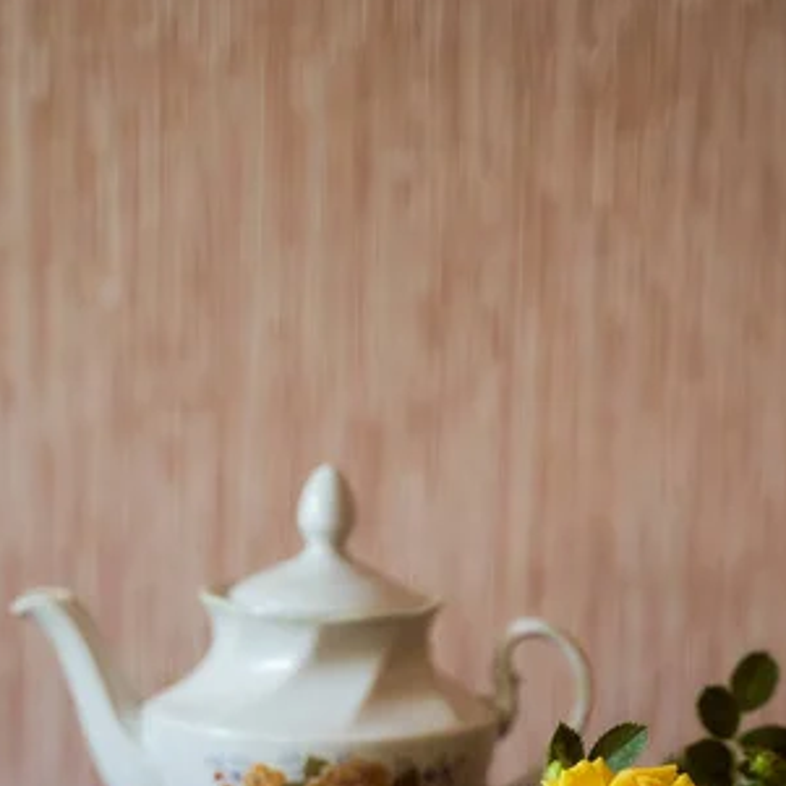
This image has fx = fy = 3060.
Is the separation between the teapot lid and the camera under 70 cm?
No.
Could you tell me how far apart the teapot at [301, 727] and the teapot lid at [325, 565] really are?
8 cm
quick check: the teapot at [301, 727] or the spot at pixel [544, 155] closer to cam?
The teapot at [301, 727], it seems.
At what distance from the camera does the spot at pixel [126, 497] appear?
About 147 cm.
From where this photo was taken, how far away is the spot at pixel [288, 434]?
Somewhere near 146 cm.
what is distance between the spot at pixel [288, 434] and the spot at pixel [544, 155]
approx 18 cm
